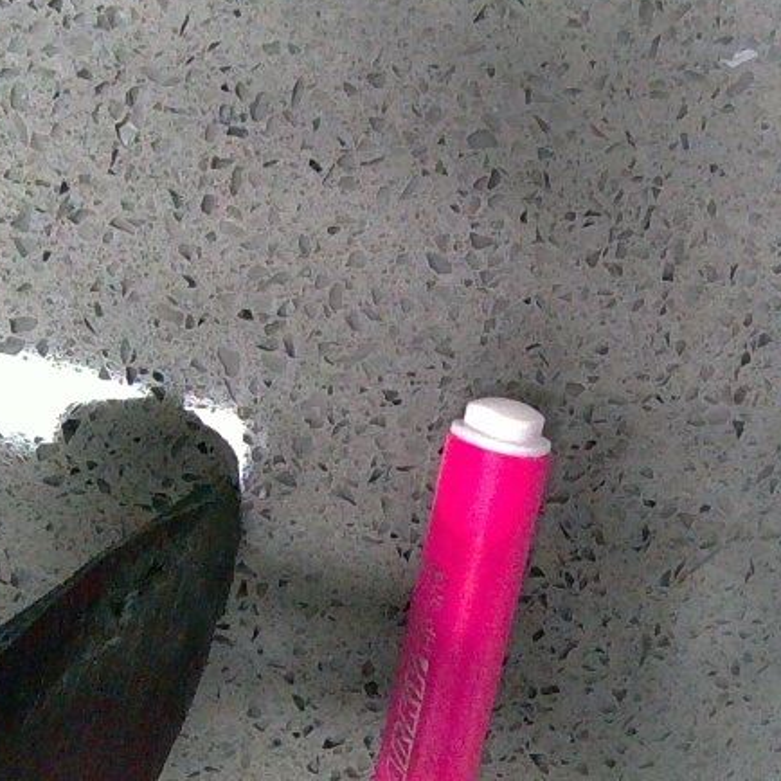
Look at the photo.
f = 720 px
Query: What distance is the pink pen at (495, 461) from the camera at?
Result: 9.7 cm
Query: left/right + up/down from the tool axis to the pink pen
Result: Left by 0.4 cm, then up by 0.9 cm
